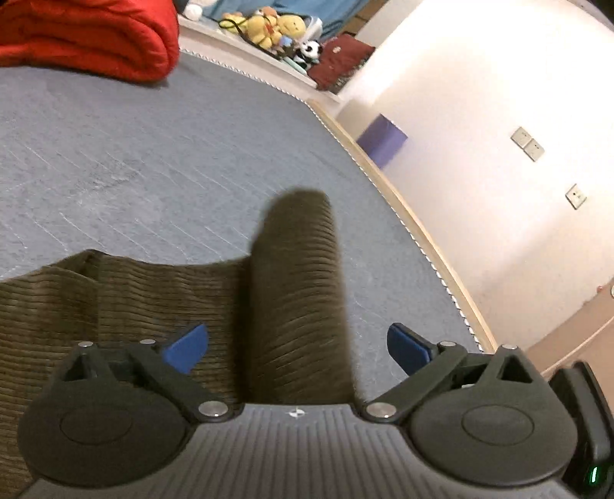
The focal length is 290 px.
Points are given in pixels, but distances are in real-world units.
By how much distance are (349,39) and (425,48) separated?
50.4 cm

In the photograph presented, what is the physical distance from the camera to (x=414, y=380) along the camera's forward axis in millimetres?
73

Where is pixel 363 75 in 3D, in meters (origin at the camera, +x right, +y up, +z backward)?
(0.370, 1.080, -1.423)

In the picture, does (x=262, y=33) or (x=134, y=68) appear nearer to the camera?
(x=134, y=68)

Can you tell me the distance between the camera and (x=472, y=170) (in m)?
1.221

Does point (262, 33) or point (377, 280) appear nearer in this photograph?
point (377, 280)

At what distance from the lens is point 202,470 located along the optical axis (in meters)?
0.041

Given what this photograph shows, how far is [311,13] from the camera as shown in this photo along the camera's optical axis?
1517 mm

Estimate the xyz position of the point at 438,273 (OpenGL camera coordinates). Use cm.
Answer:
(47.0, -5.1, -90.4)

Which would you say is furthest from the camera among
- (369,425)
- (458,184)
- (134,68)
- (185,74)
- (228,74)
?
(458,184)

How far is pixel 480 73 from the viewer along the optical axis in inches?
43.65

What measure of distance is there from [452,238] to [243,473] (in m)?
1.494

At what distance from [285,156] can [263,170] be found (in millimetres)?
161

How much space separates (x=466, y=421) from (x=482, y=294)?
143.1cm

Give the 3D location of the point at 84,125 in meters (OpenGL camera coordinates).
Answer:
(-0.394, 0.242, -0.368)

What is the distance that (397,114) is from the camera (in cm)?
150.1

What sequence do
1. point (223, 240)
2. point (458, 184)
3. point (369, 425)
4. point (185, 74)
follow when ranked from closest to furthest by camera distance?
point (369, 425) → point (223, 240) → point (185, 74) → point (458, 184)

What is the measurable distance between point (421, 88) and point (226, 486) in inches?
72.76

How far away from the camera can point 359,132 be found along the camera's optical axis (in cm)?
158.8

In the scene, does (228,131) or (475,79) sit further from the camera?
(475,79)

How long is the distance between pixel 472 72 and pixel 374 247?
1350 mm

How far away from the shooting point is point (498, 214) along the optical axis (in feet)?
3.746

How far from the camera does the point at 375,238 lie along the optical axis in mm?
756
